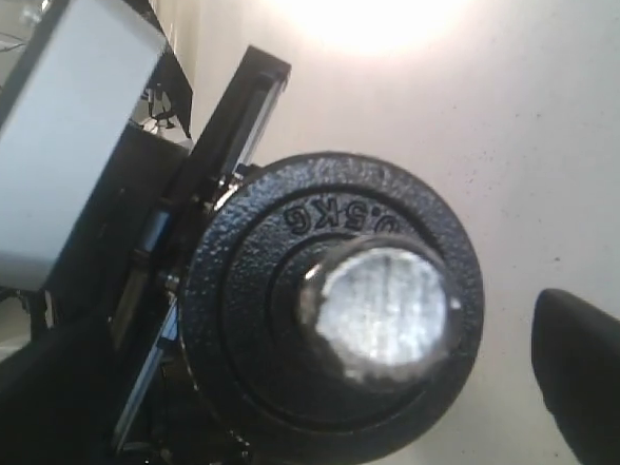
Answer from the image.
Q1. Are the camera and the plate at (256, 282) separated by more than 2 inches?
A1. Yes.

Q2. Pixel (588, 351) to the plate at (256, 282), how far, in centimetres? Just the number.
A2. 6.2

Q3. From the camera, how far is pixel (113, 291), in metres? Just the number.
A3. 0.169

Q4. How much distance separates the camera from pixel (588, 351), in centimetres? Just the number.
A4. 9.6

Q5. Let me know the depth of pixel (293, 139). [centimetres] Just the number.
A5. 44.7

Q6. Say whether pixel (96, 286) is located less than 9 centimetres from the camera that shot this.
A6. No.

